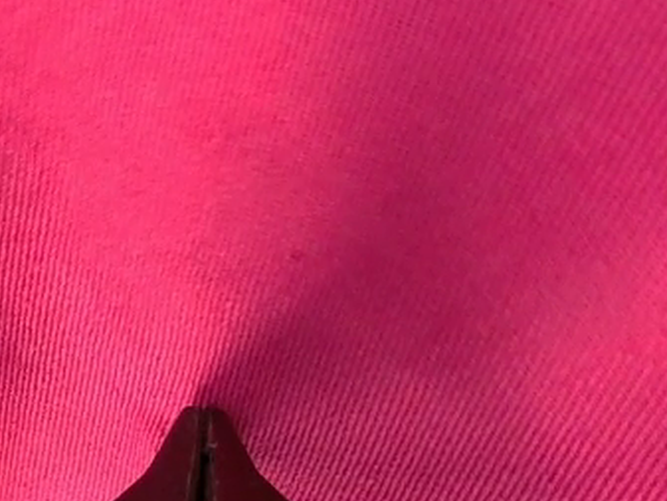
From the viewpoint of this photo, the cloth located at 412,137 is 118 millimetres away.
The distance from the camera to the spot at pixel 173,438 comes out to 122 millimetres.
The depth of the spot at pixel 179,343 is 130 millimetres.
